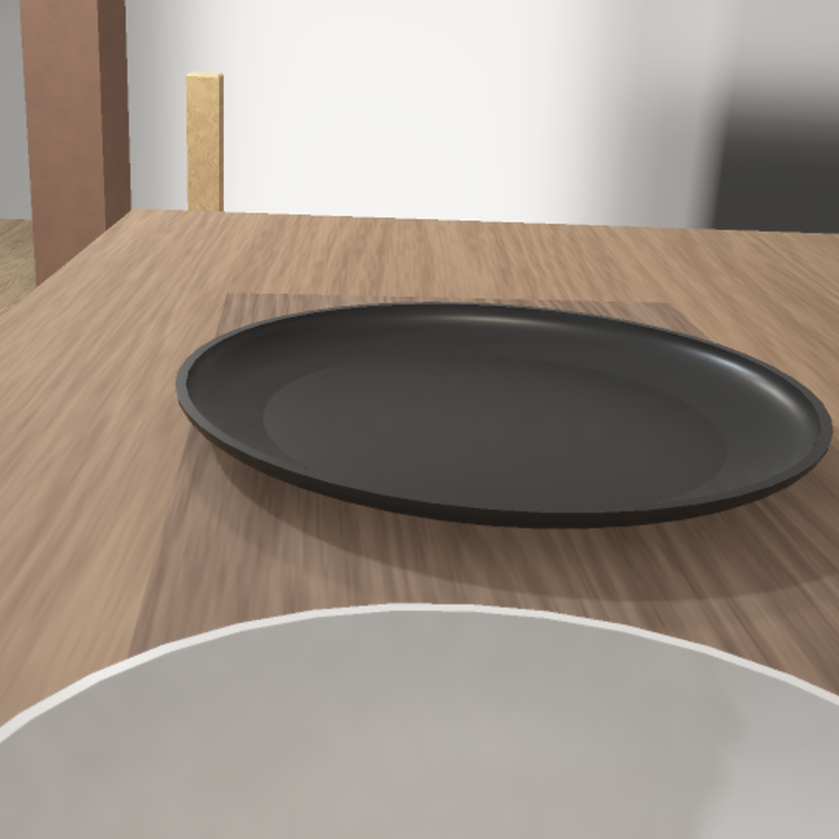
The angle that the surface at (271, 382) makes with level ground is 15 deg.
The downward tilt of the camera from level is 20 deg.
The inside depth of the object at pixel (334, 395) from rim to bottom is 18 mm.
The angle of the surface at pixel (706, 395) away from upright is 73 deg.
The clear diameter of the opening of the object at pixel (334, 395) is 258 mm.
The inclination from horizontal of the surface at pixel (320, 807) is 38 deg.
